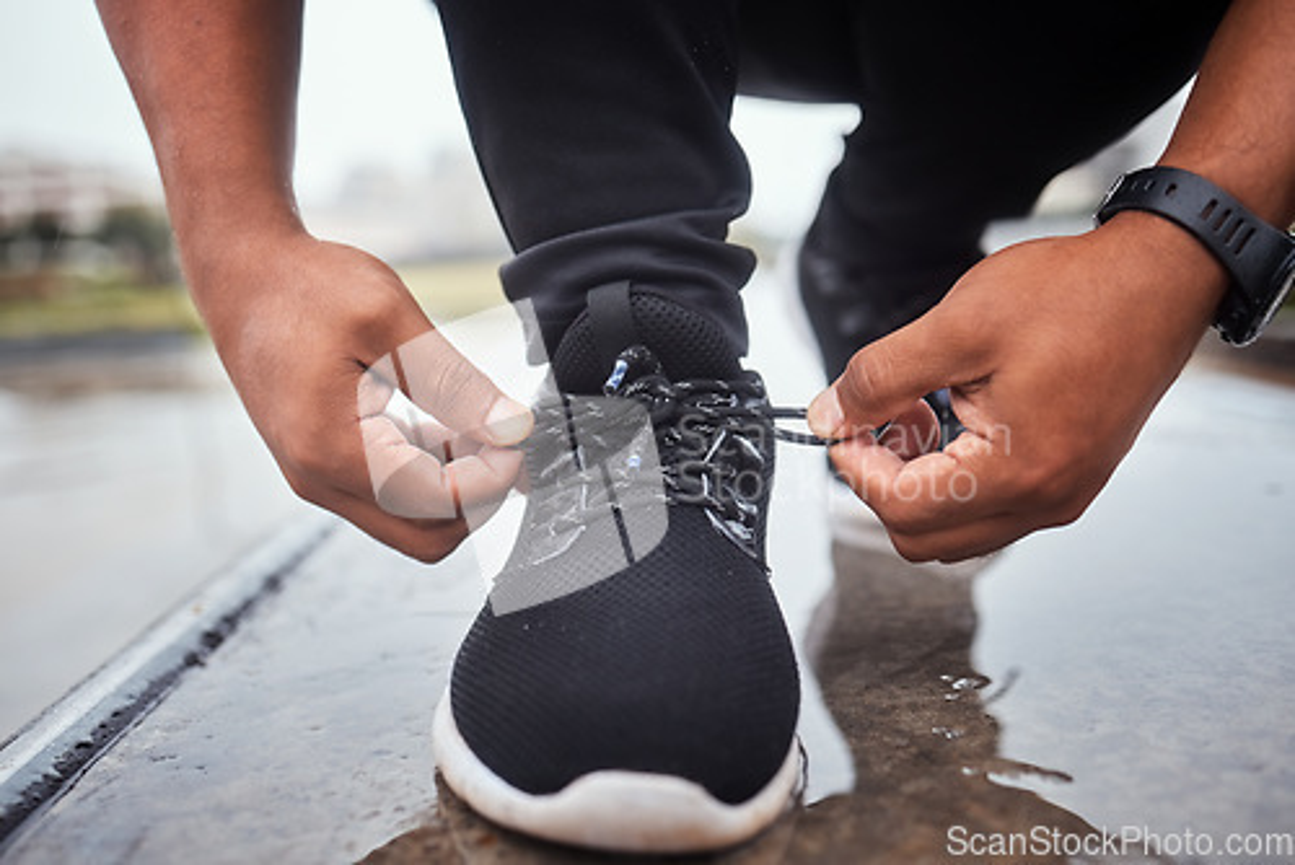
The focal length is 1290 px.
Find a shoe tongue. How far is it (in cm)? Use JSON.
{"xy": [646, 330], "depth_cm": 46.7}
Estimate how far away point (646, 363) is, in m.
0.472
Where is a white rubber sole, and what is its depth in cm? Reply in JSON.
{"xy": [612, 804], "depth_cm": 38.0}
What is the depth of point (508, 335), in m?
0.531
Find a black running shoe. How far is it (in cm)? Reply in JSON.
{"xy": [633, 607], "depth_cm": 42.5}
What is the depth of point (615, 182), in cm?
47.2
